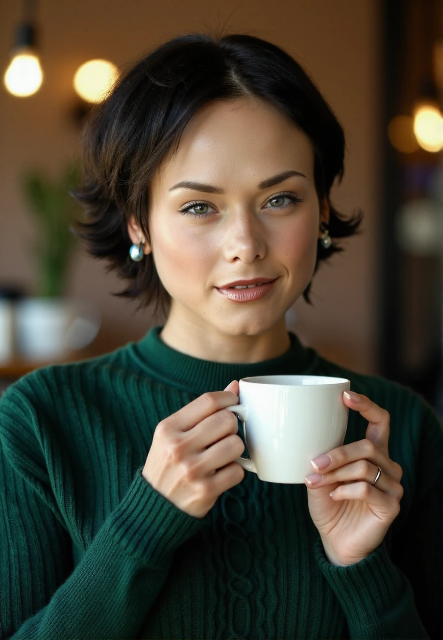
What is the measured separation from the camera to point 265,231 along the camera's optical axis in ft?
3.39

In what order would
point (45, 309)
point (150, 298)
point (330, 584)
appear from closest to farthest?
point (330, 584) < point (150, 298) < point (45, 309)

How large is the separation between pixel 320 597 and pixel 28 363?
1.90 meters

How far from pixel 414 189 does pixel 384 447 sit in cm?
340

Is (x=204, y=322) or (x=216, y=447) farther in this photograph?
(x=204, y=322)

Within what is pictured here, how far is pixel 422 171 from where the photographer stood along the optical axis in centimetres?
406

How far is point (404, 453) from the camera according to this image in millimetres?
1187

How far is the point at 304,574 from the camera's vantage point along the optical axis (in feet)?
3.38

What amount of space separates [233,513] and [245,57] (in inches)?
28.0

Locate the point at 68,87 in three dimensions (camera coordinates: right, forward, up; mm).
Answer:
(-830, 3863, 1258)

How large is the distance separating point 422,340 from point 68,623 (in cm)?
347

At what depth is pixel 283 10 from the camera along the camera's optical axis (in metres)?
3.94

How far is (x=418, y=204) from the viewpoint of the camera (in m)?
4.07

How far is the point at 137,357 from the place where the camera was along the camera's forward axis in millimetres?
1254

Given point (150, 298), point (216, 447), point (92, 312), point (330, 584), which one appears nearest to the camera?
point (216, 447)

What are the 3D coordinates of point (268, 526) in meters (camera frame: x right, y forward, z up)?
(0.07, 1.05, -0.30)

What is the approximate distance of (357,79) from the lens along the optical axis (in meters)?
4.05

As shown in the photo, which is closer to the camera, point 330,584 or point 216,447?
point 216,447

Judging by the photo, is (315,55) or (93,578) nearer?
(93,578)

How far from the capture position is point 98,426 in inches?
43.4

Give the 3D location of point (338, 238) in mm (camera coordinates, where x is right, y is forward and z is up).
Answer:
(240, 1465, 167)

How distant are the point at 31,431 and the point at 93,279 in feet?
9.38

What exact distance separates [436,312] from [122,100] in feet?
10.7
